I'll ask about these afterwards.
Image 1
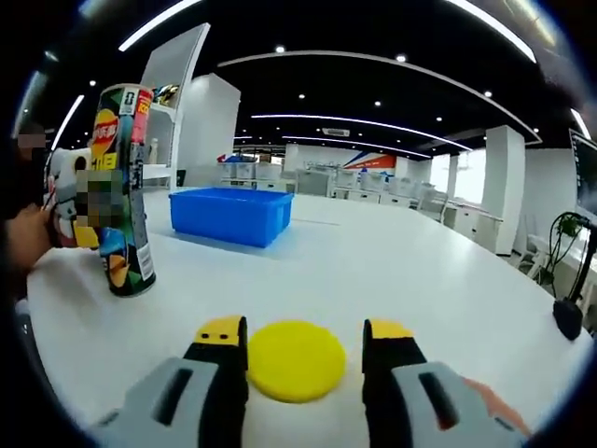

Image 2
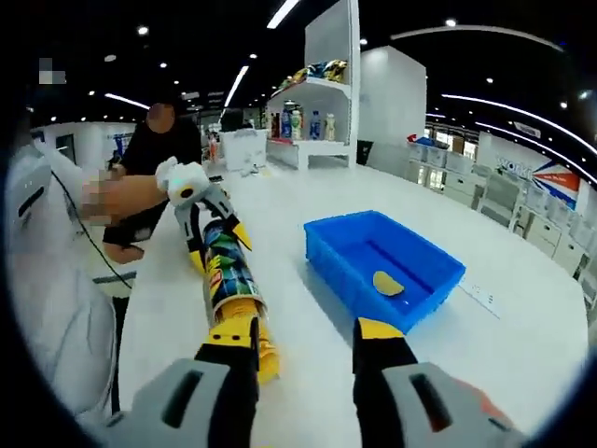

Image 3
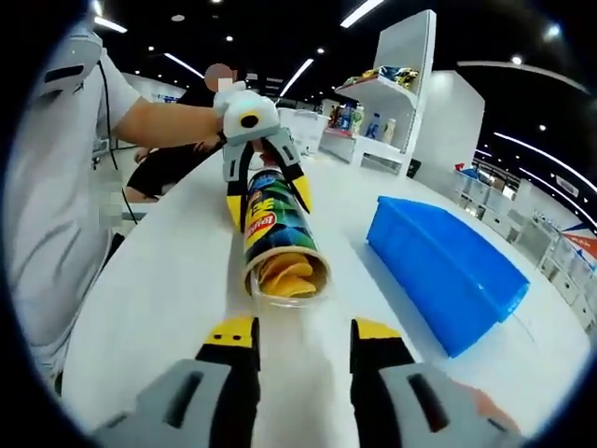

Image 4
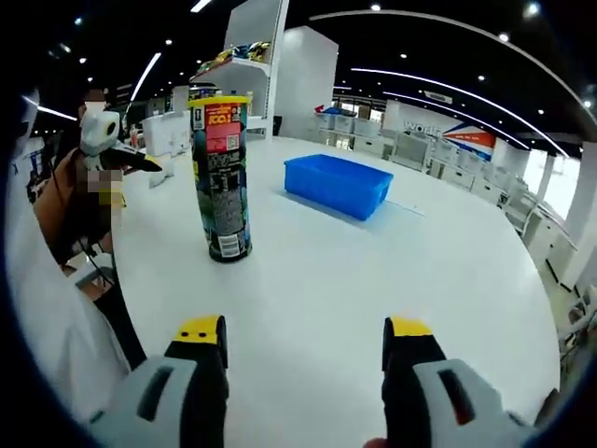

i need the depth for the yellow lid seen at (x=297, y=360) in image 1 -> ~0.4 feet.
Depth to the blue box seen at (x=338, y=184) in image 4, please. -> ~1.3 feet.
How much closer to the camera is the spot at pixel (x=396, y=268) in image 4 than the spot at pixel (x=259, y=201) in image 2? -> 1.1 feet.
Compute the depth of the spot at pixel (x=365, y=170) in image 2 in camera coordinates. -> ~3.9 feet.
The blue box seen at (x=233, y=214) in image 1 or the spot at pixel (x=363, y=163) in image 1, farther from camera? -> The spot at pixel (x=363, y=163) in image 1.
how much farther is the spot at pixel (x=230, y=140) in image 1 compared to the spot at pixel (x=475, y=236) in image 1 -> ~3.3 feet.
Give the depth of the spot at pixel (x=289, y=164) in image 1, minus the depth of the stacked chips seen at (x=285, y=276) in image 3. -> 17.5 feet.
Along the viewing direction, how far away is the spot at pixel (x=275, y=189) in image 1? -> ~8.0 feet.
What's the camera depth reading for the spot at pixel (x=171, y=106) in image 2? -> ~2.5 feet.
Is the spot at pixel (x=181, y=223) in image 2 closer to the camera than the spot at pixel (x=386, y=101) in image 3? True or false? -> True.
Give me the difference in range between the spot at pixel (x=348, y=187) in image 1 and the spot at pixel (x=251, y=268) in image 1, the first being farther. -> ~7.0 feet.
